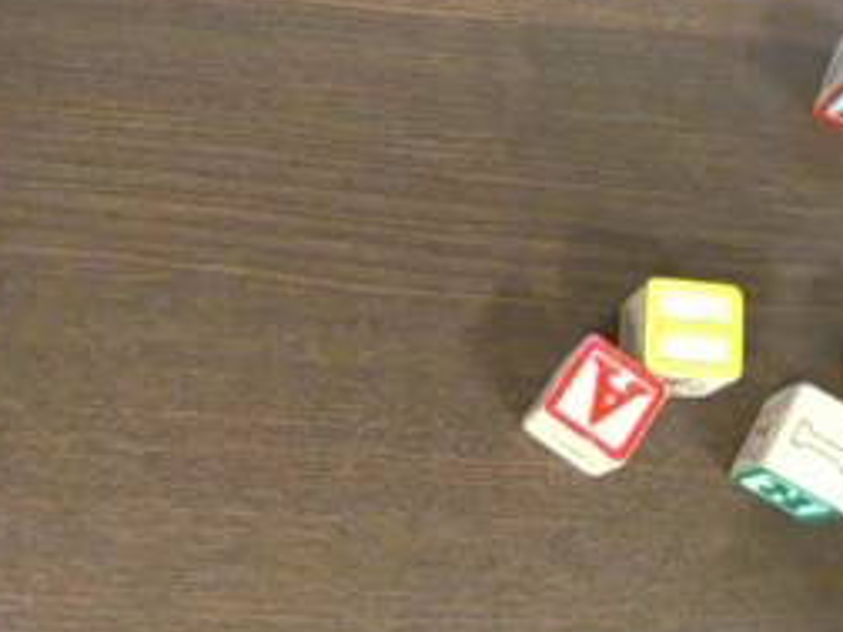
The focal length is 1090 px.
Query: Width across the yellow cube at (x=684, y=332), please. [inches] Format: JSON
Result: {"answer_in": 1.5}
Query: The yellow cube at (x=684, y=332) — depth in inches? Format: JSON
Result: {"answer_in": 13.2}
